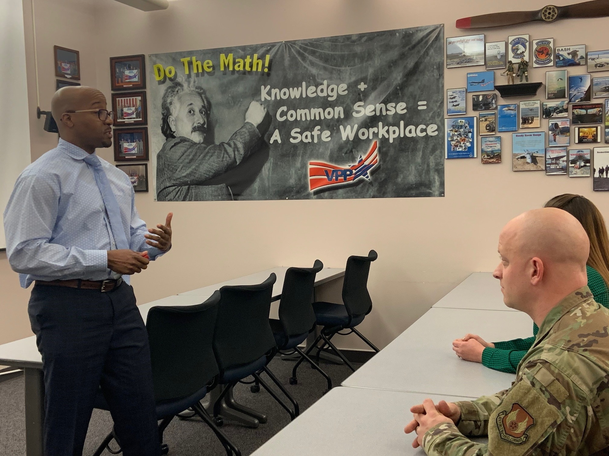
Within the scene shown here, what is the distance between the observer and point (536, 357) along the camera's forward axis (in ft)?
3.61

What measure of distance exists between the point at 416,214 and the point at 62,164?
3.06 metres

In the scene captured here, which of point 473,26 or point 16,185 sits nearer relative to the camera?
point 16,185

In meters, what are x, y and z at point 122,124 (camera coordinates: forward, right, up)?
(5.40, -1.69, 0.96)

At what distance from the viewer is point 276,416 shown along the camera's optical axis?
12.0ft

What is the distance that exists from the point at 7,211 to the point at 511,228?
5.83 ft

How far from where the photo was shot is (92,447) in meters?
3.21

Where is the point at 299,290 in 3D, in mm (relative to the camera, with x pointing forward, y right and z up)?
(3754, -32, -404)

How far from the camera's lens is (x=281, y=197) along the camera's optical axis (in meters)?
5.01

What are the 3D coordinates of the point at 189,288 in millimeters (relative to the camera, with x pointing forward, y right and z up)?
(5375, -1060, -559)

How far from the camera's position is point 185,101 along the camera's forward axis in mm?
5203

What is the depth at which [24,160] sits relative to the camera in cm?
477

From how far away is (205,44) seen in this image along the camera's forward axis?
515 cm

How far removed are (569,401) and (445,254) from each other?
11.9 ft

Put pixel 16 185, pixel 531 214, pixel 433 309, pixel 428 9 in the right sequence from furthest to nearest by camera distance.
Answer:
1. pixel 428 9
2. pixel 433 309
3. pixel 16 185
4. pixel 531 214

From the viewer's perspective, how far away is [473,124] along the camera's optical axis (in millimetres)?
4438

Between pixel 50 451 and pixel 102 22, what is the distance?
4453mm

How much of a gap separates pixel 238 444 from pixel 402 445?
2.07 meters

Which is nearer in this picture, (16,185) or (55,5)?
(16,185)

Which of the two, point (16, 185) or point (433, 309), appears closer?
point (16, 185)

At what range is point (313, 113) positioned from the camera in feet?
16.1

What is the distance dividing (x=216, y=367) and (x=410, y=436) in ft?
5.05

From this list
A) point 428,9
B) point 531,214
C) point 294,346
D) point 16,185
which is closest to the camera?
point 531,214
